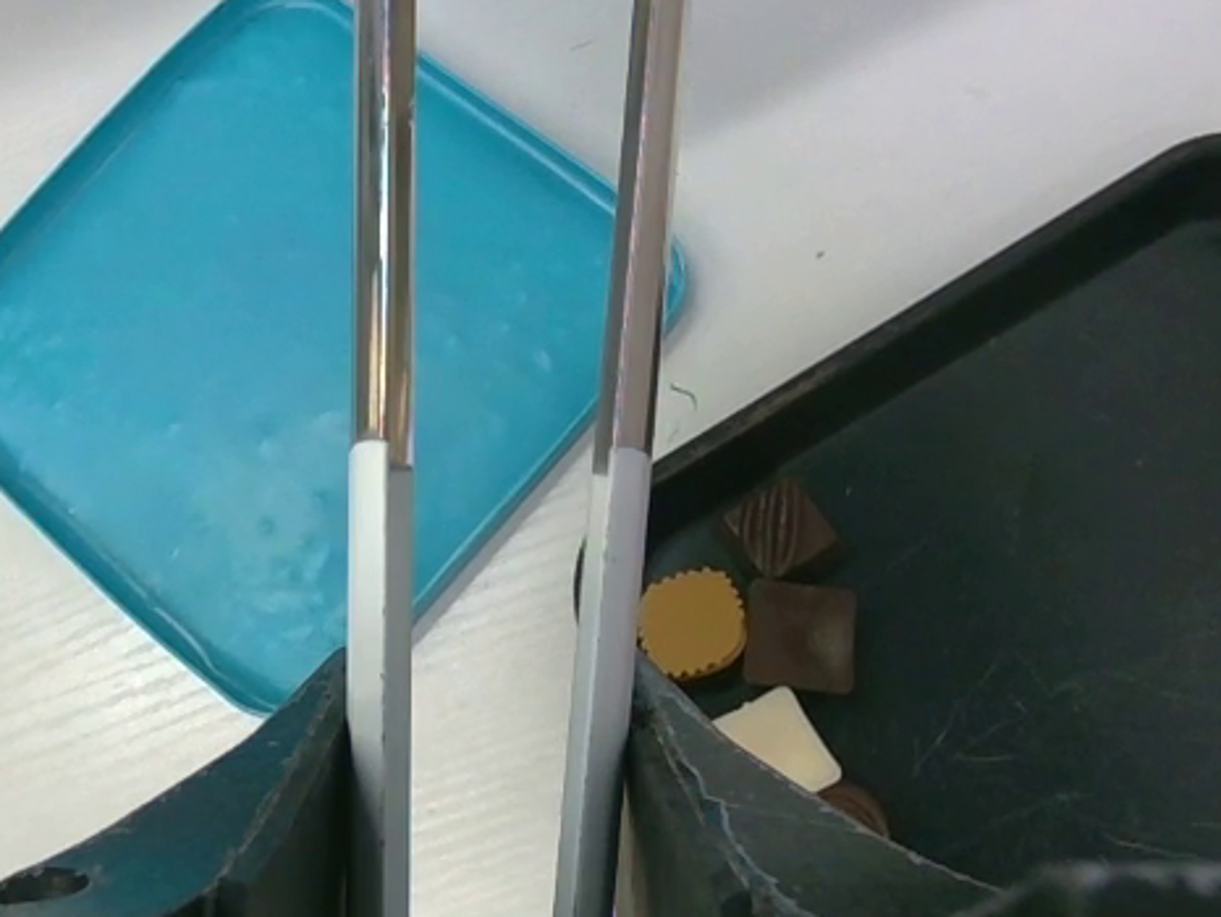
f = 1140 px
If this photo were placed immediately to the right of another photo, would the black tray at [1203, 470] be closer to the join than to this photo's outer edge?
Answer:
No.
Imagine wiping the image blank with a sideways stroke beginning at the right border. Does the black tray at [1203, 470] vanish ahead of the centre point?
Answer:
Yes.
